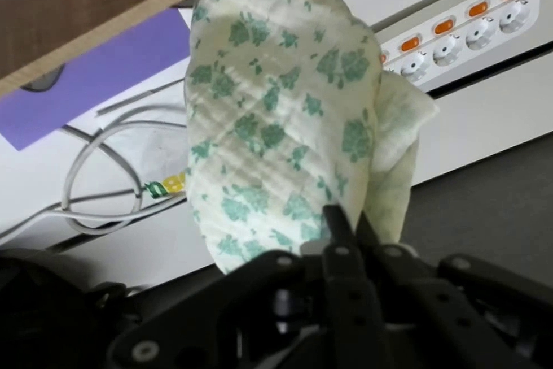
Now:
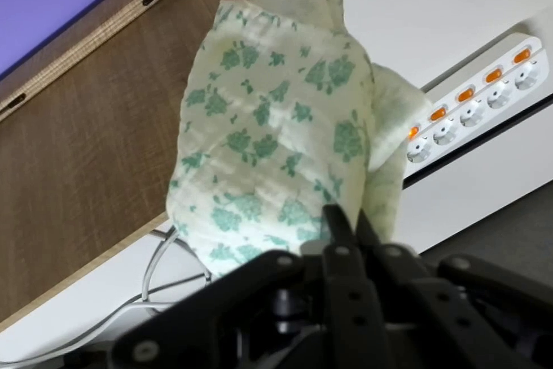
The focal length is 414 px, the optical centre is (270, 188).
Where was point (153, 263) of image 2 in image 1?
[75, 168]
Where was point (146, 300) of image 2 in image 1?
[66, 209]
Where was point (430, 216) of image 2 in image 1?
hidden
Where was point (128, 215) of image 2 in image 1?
out of view
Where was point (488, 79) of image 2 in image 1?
[471, 13]
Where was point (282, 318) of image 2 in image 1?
on the gripper
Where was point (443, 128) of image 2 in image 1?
[413, 64]
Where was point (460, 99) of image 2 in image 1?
[437, 30]
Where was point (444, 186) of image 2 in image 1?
hidden
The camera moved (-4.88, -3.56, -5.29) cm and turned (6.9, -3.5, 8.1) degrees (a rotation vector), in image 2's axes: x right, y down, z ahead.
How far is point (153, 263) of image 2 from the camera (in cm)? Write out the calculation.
In image 1: (75, 168)
Lens distortion: small
Corrected for the turn = (75, 168) rotated by (-6.9, 3.5, -8.1) degrees = (107, 243)
Parallax in x = 107 - 153 = -46 px
Pixels from centre = 107 - 270 = -163 px
Depth = (focal length * move right - pixels from centre * move ahead) / parallax = (414 * (-4.88) - (-163) * (-5.29)) / (-46) = (-2020.32 - 862.27) / (-46) = -2882.59 / (-46) = 62.7 cm
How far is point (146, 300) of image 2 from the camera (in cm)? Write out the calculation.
In image 1: (66, 209)
Lens distortion: small
Corrected for the turn = (66, 209) rotated by (-6.9, 3.5, -8.1) degrees = (102, 285)
Parallax in x = 102 - 146 = -44 px
Pixels from centre = 102 - 270 = -168 px
Depth = (focal length * move right - pixels from centre * move ahead) / parallax = (414 * (-4.88) - (-168) * (-5.29)) / (-44) = (-2020.32 - 888.72) / (-44) = -2909.04 / (-44) = 66.1 cm
